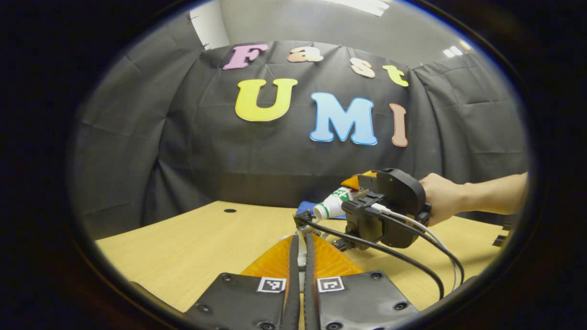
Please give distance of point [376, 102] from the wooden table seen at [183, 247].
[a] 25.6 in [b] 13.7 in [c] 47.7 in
c
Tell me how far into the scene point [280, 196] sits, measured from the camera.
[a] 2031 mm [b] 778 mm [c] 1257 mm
b
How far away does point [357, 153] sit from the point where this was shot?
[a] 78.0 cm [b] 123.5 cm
a
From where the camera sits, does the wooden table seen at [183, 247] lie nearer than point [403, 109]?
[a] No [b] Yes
b
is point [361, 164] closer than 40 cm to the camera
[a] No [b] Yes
a
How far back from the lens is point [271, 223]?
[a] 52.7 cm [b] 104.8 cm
a
